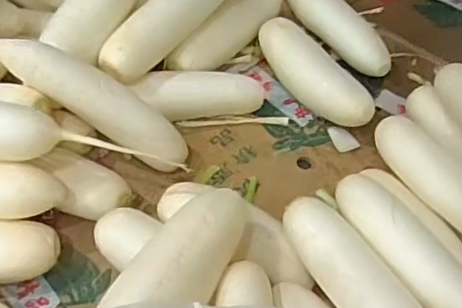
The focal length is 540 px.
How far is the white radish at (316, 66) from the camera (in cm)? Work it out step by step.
Edge pixels: (260, 27), (364, 125)
Real size ≈ 19.3 cm
Size in pixels = √((364 − 260)² + (125 − 27)²) = 143 px
Distance from the camera = focal length × real size ÷ size in pixels = 540 × 19.3 ÷ 143 = 72.9 cm
